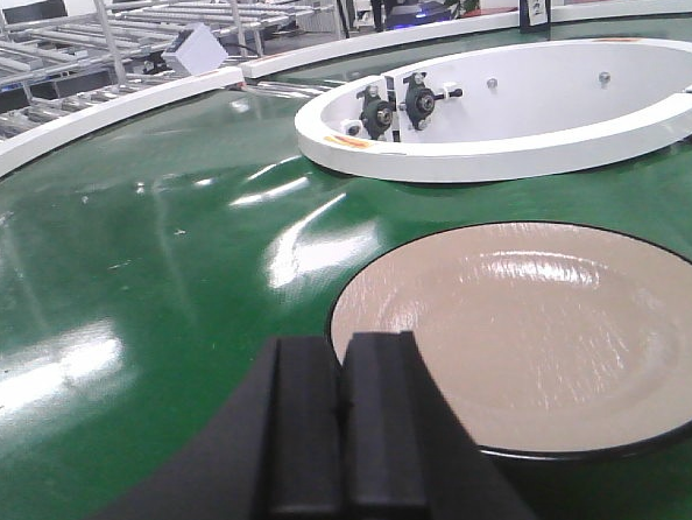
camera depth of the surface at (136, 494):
0.074 metres
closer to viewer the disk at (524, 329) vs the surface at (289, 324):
the disk at (524, 329)
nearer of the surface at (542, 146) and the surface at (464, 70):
the surface at (542, 146)
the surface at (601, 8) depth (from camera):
1.476 metres
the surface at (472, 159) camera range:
0.581 metres
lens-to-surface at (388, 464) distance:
0.082 metres
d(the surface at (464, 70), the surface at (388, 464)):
1.089 metres
